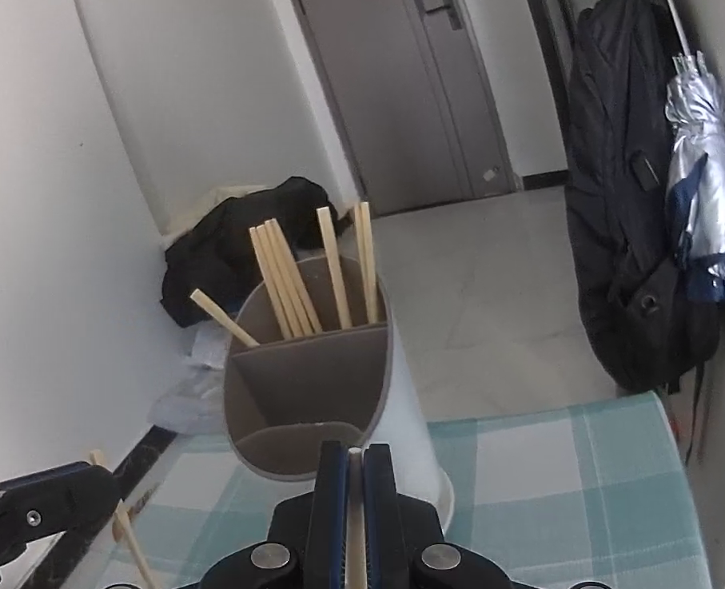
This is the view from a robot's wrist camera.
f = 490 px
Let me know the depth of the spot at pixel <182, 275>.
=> 4.1 ft
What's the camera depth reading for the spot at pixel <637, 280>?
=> 1.5 ft
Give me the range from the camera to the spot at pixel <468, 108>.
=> 7.8 ft
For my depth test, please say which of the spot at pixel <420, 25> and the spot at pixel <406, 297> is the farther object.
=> the spot at pixel <420, 25>
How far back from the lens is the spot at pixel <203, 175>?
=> 5.4 ft
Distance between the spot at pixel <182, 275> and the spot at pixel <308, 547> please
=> 4.1 ft
